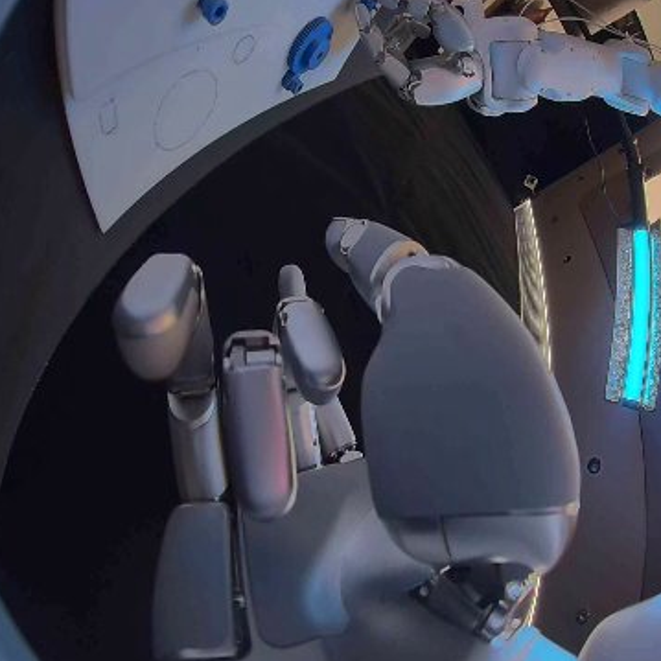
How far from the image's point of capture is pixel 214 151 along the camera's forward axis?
26.9cm

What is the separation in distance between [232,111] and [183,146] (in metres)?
0.06

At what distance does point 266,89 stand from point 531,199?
153.29 inches

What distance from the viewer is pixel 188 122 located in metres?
0.17

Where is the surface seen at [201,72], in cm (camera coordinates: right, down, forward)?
(-10.5, -15.4, 13.7)

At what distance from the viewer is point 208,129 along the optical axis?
0.664 ft

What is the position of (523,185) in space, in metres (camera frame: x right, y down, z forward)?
(2.658, -1.630, 2.519)

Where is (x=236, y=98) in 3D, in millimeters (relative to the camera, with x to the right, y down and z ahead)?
(-101, -184, 199)

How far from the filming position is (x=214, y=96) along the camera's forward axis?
17.2 centimetres

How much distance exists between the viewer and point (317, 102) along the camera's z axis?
0.42m

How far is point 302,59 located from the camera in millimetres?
211

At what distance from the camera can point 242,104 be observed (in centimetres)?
21.3

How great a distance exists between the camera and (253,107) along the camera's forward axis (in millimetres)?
235

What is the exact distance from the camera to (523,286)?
2262 millimetres
